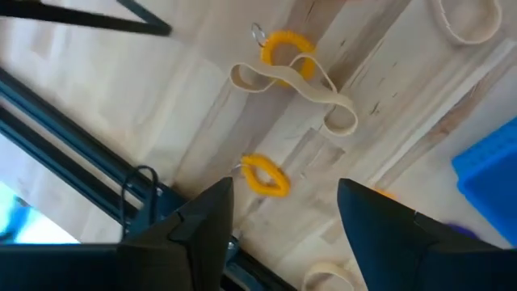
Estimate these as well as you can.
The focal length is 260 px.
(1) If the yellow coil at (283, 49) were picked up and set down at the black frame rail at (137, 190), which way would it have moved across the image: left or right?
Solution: Left
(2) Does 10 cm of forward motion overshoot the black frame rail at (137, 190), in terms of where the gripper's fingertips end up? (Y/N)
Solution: N
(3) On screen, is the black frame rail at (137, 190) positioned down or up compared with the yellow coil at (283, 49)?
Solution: Down
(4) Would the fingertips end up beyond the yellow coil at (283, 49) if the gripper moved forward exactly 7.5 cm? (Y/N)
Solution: N
